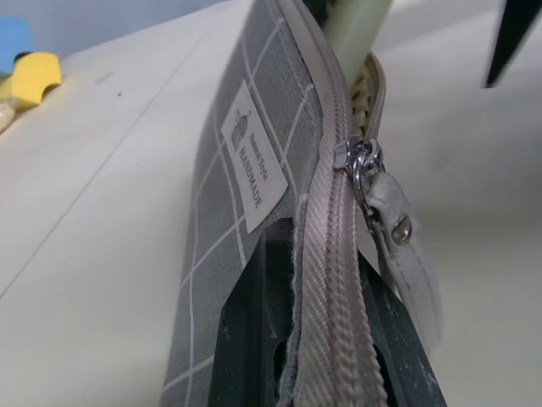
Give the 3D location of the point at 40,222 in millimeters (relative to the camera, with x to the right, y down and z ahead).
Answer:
(-176, 15, 275)

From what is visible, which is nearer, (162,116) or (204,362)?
(204,362)

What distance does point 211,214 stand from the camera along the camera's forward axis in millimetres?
156

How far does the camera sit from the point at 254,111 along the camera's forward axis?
13.9 cm

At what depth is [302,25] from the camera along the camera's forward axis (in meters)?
0.117

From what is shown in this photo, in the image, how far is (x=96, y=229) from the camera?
0.240 m

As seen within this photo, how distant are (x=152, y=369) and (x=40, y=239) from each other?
16.4cm

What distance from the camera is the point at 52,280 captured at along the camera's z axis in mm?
217

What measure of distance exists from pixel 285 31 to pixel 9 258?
0.250 metres

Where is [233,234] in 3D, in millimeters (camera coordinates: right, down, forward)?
(-13, 11, 131)

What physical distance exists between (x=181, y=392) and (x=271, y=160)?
0.085m

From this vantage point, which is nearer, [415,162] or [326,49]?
[326,49]

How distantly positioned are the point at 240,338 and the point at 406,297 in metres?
0.042

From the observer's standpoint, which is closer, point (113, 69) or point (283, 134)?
point (283, 134)

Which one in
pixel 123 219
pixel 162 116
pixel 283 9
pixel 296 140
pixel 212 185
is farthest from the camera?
pixel 162 116

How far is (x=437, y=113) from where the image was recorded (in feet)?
0.673

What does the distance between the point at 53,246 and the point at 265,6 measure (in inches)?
8.15

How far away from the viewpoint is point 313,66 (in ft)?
0.344

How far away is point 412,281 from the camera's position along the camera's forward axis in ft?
0.268

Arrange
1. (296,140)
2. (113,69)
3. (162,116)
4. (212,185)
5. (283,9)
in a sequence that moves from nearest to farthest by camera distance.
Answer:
(296,140), (283,9), (212,185), (162,116), (113,69)

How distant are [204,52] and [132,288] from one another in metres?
0.342

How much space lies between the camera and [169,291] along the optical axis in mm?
176

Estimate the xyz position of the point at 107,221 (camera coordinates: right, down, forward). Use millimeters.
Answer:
(-109, 12, 243)
